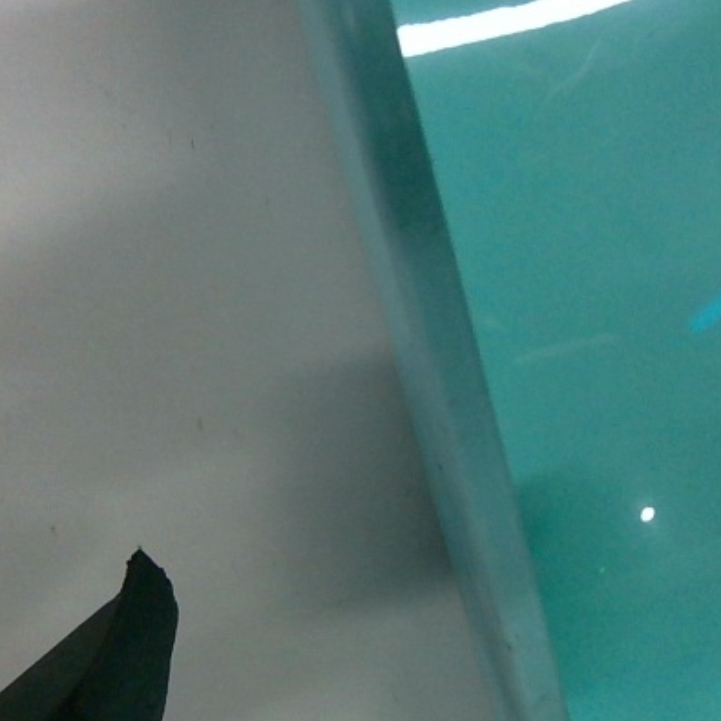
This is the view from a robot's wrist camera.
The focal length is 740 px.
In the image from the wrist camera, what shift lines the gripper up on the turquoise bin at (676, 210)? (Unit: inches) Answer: 1.7 in right, 1.3 in up
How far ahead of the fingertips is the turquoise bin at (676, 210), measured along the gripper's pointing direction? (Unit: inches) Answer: 3.1 in
